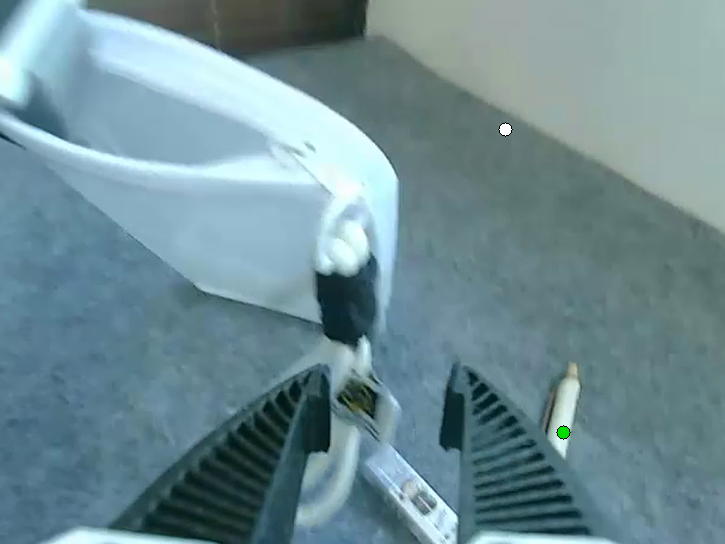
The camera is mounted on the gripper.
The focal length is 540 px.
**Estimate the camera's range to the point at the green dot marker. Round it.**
around 0.27 metres

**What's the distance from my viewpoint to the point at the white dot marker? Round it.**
around 0.52 metres

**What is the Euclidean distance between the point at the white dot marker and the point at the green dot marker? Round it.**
around 0.33 metres

